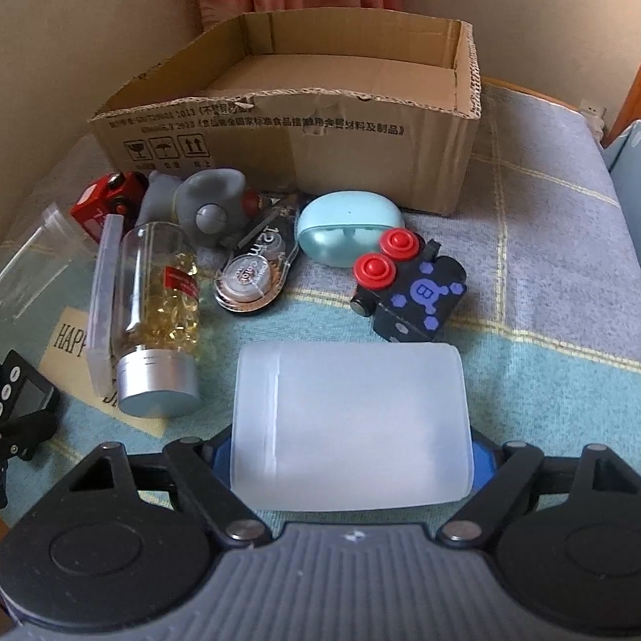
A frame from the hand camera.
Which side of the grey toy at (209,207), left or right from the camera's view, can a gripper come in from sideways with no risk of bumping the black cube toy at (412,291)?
Left.
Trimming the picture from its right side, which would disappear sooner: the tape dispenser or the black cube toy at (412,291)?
The black cube toy.
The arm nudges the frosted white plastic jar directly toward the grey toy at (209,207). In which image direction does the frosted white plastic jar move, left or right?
Left.
